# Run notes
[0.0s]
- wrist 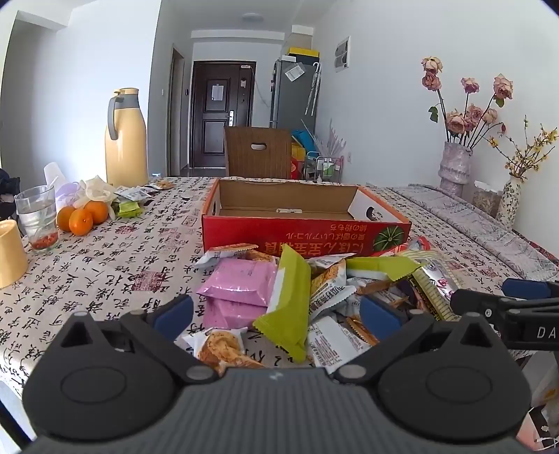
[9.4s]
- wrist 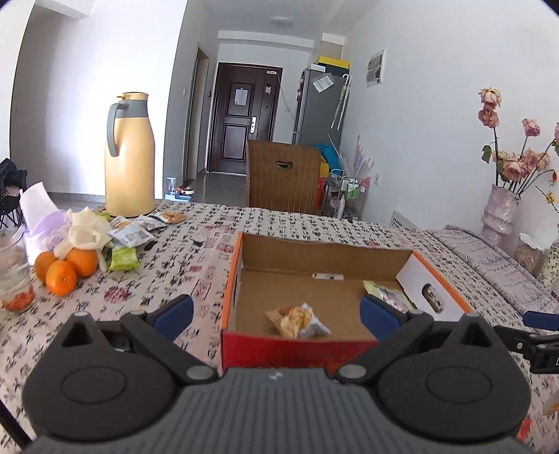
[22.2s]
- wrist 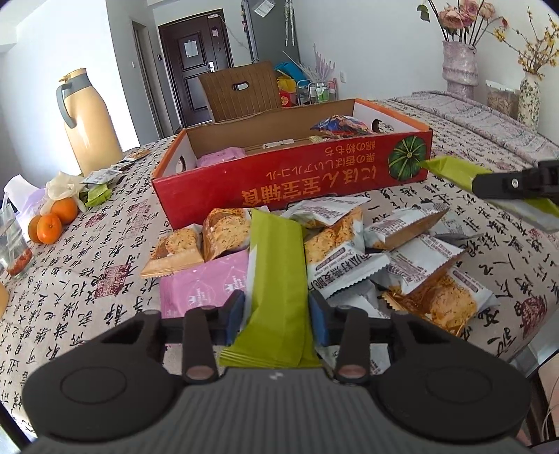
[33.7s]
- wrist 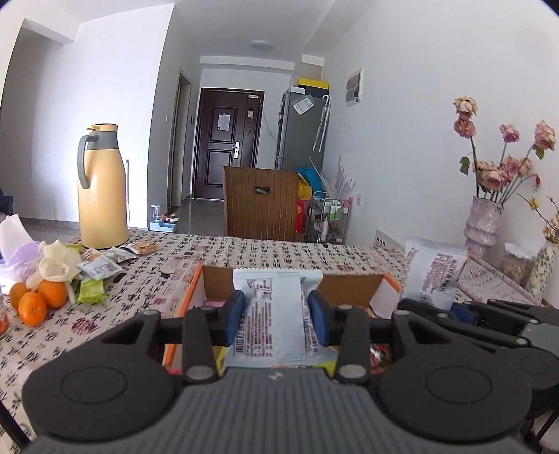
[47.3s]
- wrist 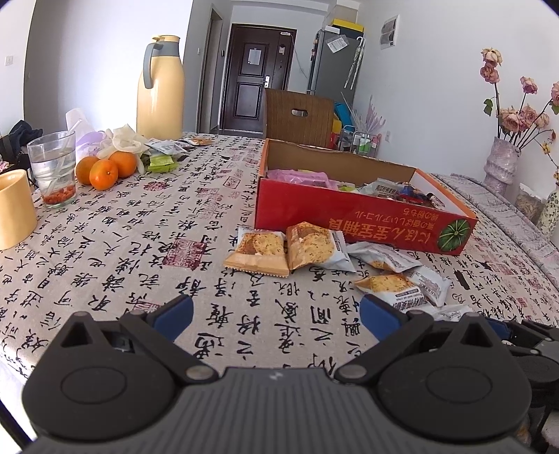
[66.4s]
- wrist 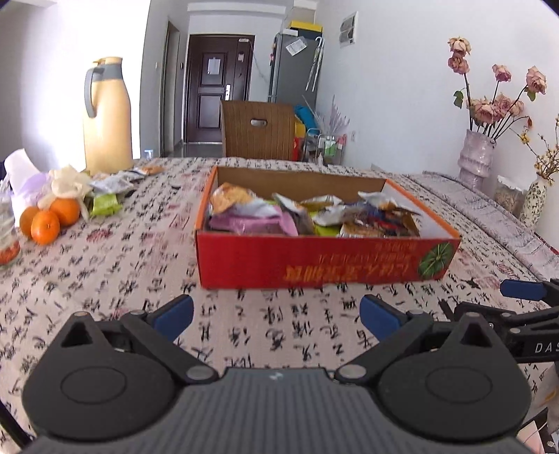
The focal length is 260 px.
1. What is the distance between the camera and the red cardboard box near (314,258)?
26.1 cm
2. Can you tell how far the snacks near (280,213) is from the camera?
30.4 cm
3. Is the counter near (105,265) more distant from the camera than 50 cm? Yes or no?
no
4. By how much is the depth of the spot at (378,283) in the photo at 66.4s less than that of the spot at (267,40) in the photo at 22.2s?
217.3 cm
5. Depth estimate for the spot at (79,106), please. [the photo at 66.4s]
202.1 cm
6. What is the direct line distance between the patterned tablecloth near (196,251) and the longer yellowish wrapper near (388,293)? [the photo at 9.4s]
35.8 cm
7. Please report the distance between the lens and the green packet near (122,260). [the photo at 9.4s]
38.0 cm
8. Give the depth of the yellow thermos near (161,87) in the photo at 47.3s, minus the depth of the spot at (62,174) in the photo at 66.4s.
21.7 cm
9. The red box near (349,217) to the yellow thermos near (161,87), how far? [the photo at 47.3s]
59.7 cm
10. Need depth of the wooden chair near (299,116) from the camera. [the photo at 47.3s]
127.5 cm
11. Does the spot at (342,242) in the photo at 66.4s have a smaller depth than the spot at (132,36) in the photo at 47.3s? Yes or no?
yes
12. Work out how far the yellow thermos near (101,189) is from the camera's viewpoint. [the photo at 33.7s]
52.5 cm
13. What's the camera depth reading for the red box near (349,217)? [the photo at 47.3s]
30.7 cm
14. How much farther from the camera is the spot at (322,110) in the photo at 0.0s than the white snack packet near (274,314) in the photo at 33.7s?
274.1 cm
